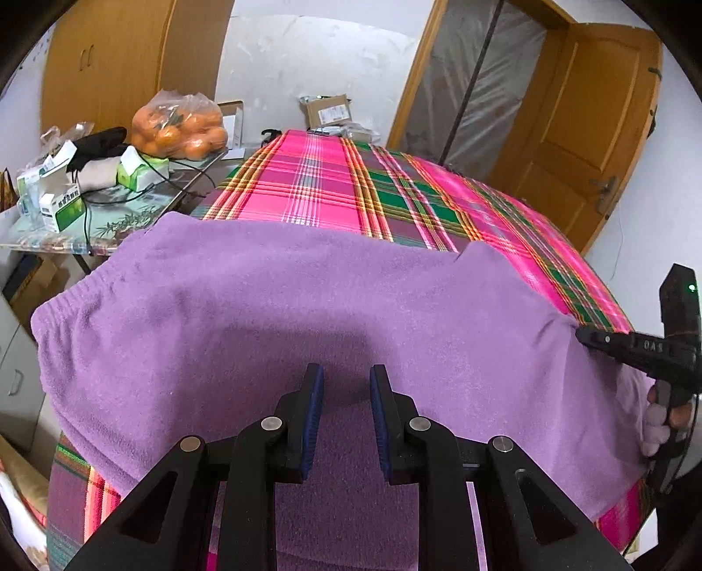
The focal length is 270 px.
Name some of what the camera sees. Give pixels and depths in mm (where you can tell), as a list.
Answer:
- plaid cloth [307, 184]: 291 mm
- side table [119, 215]

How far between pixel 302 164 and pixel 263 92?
3.736 feet

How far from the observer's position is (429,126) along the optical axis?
1402 millimetres

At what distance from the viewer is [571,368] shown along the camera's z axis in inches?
6.68

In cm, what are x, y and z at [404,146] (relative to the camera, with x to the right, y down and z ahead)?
(34.5, -98.4, 150.4)

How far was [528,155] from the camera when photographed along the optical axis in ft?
3.939

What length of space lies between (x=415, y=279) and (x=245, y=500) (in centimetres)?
16.5

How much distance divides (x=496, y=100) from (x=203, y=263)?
1979mm

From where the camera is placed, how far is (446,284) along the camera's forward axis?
0.615 ft

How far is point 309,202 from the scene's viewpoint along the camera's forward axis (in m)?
0.263

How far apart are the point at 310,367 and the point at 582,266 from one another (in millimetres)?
612

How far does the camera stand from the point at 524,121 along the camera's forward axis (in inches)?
47.00

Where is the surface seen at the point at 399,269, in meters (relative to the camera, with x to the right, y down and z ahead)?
(0.034, -0.023, 0.185)

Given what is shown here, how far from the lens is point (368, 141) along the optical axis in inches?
42.15

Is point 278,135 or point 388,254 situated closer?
point 388,254

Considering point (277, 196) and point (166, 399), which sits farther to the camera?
point (277, 196)

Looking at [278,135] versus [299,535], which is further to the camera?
[278,135]

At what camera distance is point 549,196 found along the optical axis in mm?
1044
